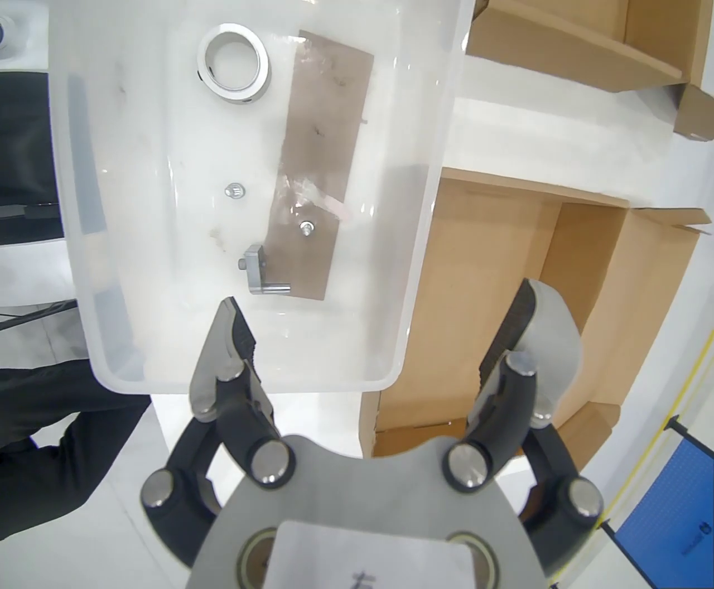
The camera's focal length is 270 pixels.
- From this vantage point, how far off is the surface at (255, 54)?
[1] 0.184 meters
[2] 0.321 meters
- 1
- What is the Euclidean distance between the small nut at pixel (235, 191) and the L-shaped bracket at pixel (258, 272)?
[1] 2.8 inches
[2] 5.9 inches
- 1
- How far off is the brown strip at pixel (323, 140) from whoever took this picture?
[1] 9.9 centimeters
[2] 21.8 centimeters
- 2
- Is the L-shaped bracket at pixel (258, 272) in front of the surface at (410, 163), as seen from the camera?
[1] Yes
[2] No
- 2
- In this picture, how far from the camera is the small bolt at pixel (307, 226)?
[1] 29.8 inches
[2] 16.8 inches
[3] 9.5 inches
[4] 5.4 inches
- 3
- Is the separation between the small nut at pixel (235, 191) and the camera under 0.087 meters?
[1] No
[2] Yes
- 1
